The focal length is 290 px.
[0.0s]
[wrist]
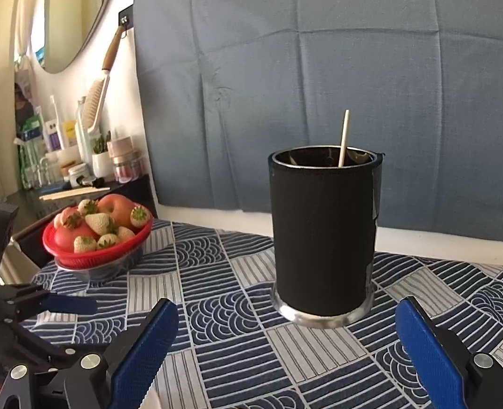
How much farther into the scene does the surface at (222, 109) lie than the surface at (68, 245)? 16.1 cm.
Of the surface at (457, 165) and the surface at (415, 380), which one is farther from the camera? That's the surface at (457, 165).
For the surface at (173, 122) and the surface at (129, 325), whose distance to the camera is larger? The farther one is the surface at (173, 122).
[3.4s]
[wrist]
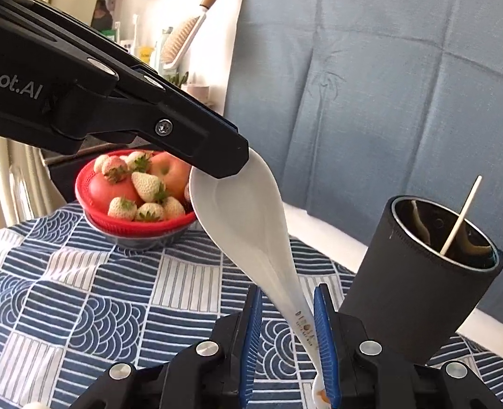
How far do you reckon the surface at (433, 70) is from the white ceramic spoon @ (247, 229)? Close to 33.2 cm.
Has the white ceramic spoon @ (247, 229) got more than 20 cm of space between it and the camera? No.
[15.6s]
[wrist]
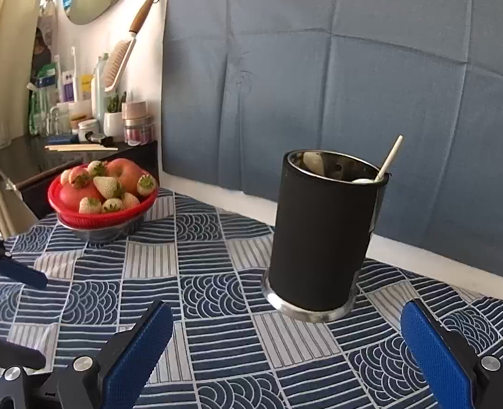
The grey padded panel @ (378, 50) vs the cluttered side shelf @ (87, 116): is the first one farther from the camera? No.
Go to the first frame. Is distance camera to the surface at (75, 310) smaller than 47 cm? Yes.
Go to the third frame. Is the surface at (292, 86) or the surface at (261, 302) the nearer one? Looks like the surface at (261, 302).
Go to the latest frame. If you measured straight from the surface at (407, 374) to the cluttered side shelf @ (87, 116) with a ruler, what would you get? Just about 88.3 cm.
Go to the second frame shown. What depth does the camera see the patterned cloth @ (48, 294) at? Its depth is about 25.1 cm.
